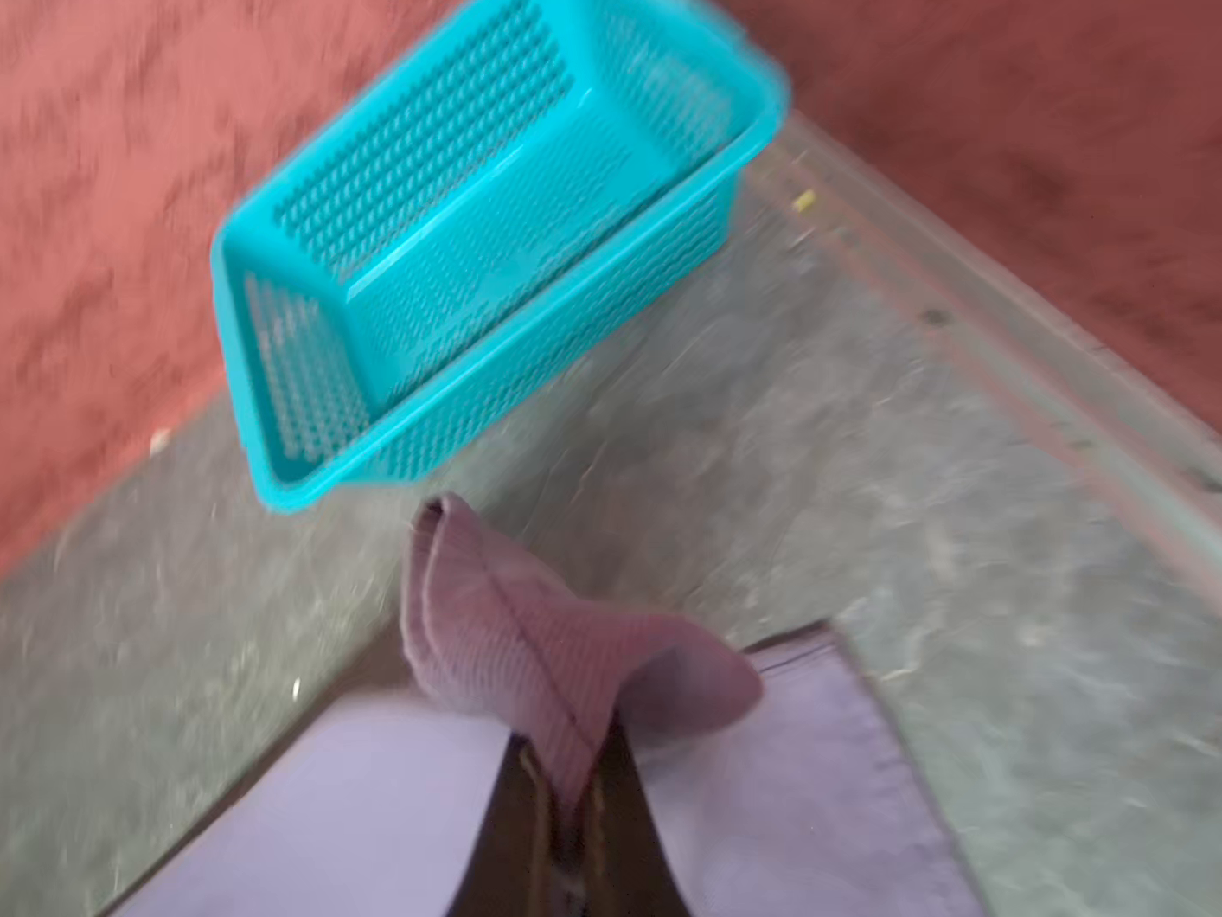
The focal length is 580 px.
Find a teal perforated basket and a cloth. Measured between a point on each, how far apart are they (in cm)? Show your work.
Teal perforated basket: at (515, 187), depth ≈ 49.1 cm
Cloth: at (556, 691), depth ≈ 9.5 cm
Difference across the image ≈ 21.6 cm
Depth difference = 49.1 - 9.5 = 39.6 cm
Straight-line distance = sqrt(difference across the image^2 + depth difference^2) = sqrt(21.6^2 + 39.6^2) = 45.1 cm
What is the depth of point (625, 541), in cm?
35.1
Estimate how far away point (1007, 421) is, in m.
0.295
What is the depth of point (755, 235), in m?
0.390
